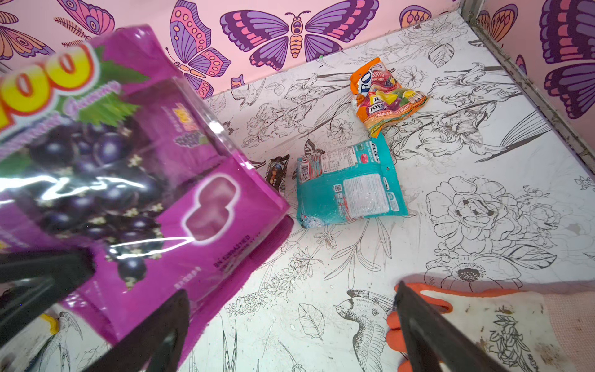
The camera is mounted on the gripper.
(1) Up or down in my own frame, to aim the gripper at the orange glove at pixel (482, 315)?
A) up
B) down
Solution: B
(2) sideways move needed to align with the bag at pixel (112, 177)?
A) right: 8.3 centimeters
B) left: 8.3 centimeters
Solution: B
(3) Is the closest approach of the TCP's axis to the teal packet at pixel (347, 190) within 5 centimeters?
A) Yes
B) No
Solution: B
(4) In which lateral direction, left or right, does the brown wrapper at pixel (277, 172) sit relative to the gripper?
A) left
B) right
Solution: A
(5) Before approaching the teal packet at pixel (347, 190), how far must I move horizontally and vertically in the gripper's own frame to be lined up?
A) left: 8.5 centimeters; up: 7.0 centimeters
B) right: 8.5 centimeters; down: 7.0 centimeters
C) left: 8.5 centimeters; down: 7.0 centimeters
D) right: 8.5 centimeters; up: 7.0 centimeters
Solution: B
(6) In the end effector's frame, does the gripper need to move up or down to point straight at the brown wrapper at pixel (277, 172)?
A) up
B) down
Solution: B
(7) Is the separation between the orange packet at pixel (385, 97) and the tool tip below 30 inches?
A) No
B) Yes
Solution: B
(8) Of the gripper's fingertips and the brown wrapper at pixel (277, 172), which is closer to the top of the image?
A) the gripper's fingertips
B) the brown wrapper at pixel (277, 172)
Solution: B
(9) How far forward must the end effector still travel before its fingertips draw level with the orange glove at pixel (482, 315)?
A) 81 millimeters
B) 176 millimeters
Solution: A
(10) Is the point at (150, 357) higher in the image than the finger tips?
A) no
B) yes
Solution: A
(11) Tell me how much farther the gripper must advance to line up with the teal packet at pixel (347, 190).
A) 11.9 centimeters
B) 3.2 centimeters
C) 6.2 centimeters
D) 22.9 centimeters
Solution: D
